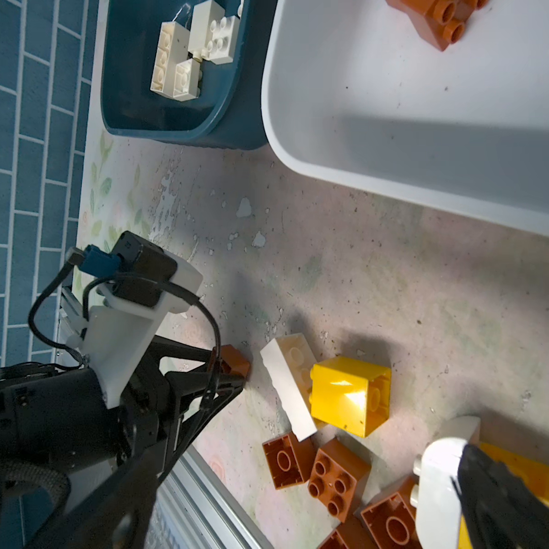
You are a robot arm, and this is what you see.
After mirroring the image left-to-right, which would appear higher, the brown lego at (338, 479) or the yellow plastic brick at (350, 384)?
the yellow plastic brick
From the camera's view, to sweep the brown square plastic brick at (390, 513) away from the gripper, do you sweep to the right?
yes
